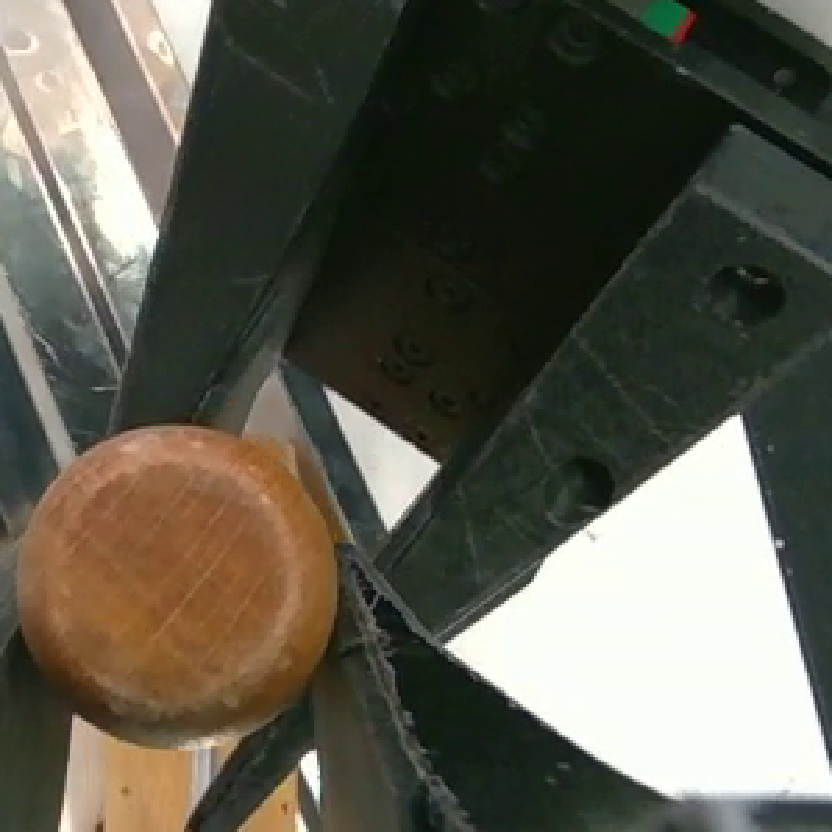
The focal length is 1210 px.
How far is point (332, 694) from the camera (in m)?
0.105
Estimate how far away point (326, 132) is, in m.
0.137
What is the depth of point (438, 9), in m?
0.136
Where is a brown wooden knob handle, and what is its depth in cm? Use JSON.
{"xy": [173, 569], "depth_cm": 10.0}
